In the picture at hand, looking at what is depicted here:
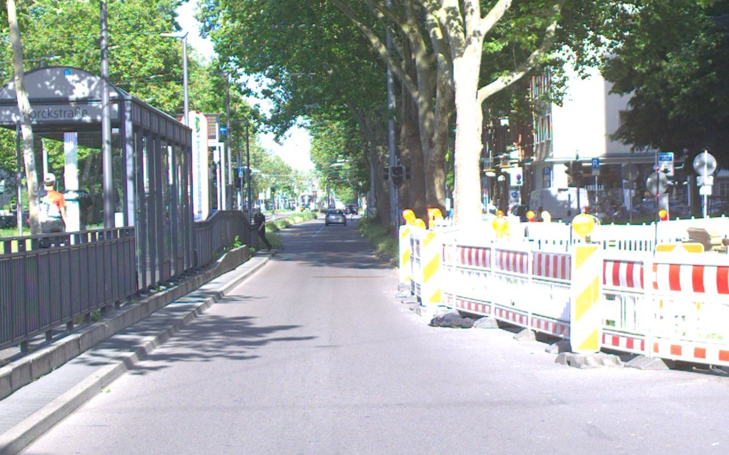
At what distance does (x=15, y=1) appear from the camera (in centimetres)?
2282

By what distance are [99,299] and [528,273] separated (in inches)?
237

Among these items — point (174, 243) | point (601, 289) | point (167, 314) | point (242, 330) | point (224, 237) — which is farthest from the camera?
point (224, 237)

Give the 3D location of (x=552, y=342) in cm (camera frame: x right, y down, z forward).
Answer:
(212, 129, 2235)

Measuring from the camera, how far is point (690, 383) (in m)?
16.9

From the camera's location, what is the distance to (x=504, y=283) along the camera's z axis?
25449mm

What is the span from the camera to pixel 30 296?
1588 centimetres

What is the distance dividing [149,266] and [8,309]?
10191mm

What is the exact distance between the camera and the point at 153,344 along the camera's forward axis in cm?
2005

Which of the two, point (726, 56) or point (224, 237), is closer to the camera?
point (224, 237)

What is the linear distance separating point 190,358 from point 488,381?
378cm

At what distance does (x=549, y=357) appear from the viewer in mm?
19976

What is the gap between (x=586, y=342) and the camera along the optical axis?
1861cm

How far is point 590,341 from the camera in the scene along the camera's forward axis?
18606mm

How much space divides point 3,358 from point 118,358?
290 centimetres

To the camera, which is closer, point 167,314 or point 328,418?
point 328,418

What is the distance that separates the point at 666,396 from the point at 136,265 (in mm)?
9461

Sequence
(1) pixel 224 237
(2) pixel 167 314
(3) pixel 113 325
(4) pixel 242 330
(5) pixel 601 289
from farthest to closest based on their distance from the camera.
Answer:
(1) pixel 224 237, (2) pixel 167 314, (4) pixel 242 330, (3) pixel 113 325, (5) pixel 601 289

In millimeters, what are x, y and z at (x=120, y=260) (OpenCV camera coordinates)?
(-2739, 369, 22189)

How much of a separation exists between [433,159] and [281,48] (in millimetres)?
12477

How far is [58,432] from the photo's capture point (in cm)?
1290

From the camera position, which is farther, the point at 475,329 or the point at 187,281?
the point at 187,281

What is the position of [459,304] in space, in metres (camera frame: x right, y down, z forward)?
(1.34, 1.09, 27.95)
